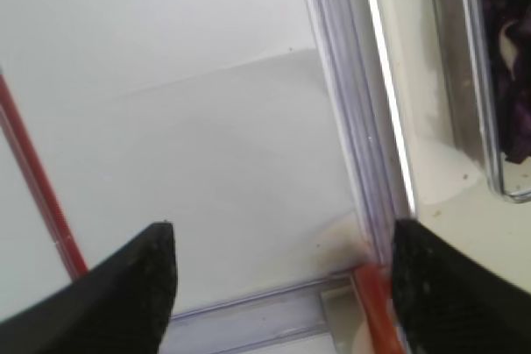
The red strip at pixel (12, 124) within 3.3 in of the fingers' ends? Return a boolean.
false

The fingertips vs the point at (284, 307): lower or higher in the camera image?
higher

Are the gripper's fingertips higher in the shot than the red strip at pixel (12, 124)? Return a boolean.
false

